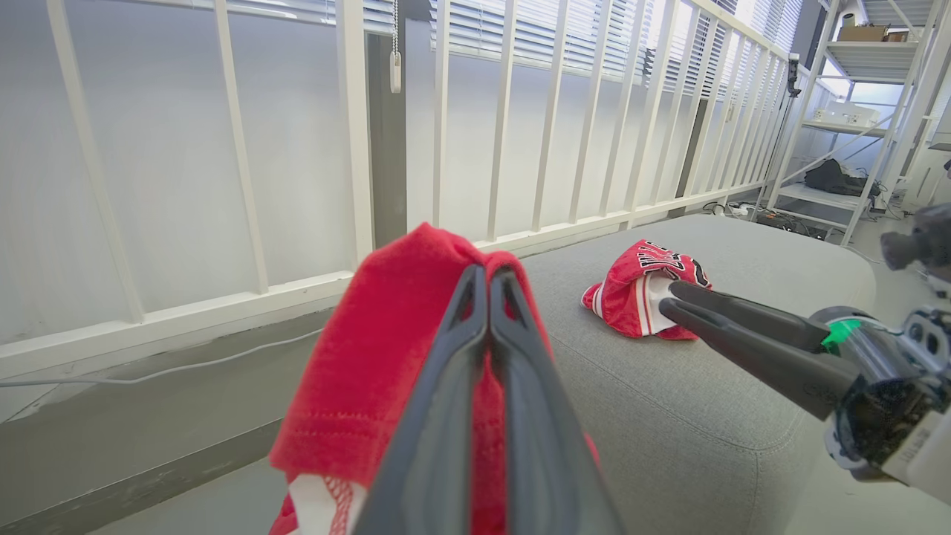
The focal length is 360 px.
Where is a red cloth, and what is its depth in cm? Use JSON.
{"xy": [622, 298], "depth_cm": 50.7}
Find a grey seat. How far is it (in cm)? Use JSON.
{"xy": [708, 444], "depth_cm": 38.4}
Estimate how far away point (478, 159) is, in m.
1.179
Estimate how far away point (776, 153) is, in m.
2.812
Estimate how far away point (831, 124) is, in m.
2.839
